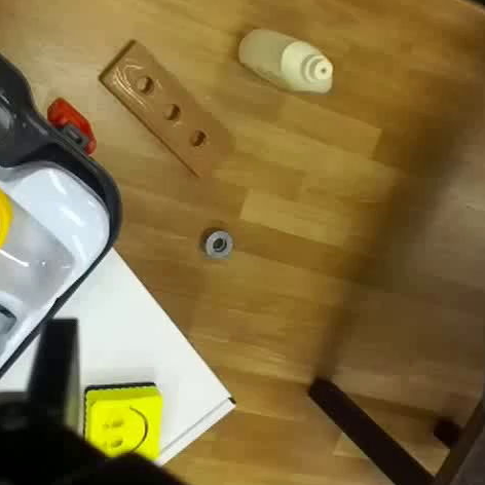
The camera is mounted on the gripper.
1. Looking at a transparency of this image from its reverse side, is the wooden strip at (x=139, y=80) to the left or right?
Right
2. Would it be wrong to say the wooden strip is in the right half of the picture?
Yes
